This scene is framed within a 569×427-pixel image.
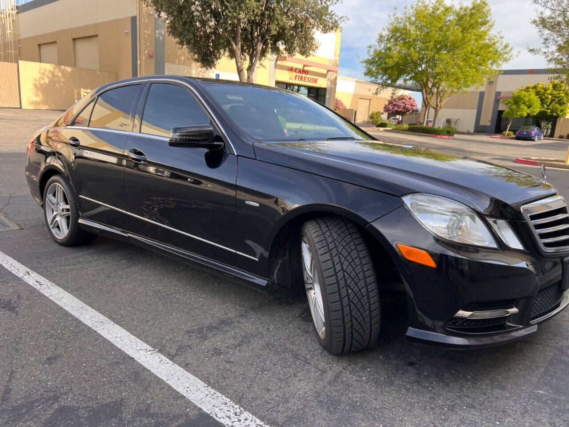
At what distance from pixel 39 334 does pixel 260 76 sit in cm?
2996

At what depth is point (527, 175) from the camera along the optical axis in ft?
9.00

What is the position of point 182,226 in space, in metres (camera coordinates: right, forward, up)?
(-0.71, 3.04, -0.09)

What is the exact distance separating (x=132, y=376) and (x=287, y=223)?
1.15 m

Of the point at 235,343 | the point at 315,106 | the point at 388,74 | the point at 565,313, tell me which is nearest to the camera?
the point at 235,343

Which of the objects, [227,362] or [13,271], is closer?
[227,362]

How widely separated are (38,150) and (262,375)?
350 cm

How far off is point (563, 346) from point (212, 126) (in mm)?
2620

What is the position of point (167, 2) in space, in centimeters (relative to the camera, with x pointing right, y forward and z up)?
(-496, 1842, 892)

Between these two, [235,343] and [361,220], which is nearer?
[361,220]

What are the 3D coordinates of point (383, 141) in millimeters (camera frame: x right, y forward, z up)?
(862, 3789, 629)

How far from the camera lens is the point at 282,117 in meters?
3.33

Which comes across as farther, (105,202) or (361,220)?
(105,202)

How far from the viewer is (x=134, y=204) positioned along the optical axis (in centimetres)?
335

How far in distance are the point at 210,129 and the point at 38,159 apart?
8.57 ft

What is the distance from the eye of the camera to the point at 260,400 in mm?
2090

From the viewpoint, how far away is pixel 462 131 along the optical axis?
53375 mm

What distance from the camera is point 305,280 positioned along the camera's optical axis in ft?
8.74

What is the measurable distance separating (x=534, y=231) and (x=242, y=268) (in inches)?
64.9

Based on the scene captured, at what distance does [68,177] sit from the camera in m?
3.94

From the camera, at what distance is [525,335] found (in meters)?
2.14

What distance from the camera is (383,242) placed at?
2.12 m

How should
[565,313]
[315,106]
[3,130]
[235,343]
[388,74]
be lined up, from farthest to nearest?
[388,74], [3,130], [315,106], [565,313], [235,343]
